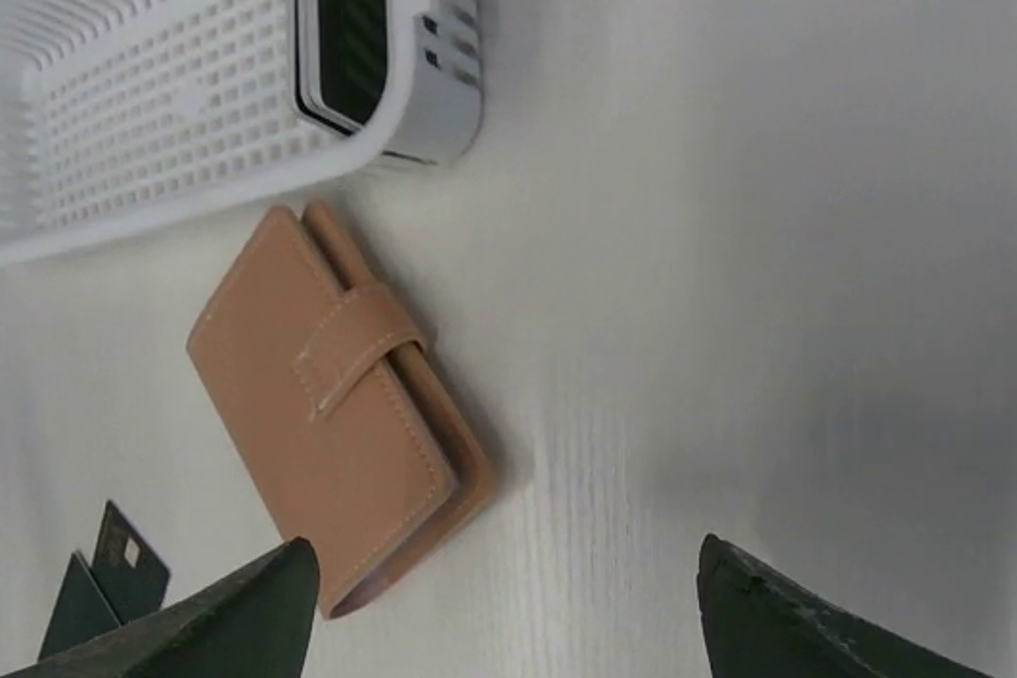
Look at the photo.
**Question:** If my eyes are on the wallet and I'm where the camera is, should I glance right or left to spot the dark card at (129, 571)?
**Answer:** left

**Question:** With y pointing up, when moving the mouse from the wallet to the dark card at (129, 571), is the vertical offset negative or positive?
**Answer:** negative

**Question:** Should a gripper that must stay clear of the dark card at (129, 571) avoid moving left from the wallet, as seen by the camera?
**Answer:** yes

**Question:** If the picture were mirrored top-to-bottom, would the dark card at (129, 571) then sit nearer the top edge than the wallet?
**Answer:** yes

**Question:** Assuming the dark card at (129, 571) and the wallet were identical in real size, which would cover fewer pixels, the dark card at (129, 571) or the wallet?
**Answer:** the dark card

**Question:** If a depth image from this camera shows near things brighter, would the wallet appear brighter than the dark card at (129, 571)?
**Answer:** yes

